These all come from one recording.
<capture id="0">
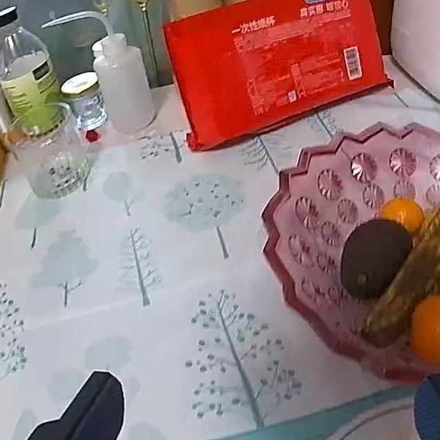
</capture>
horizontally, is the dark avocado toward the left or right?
Right.
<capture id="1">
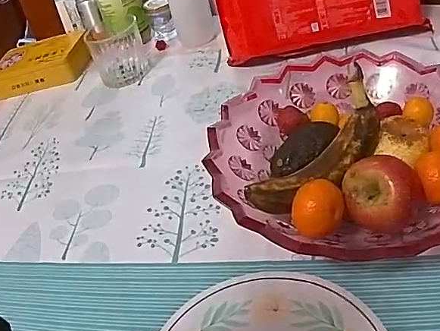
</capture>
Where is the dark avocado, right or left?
Right.
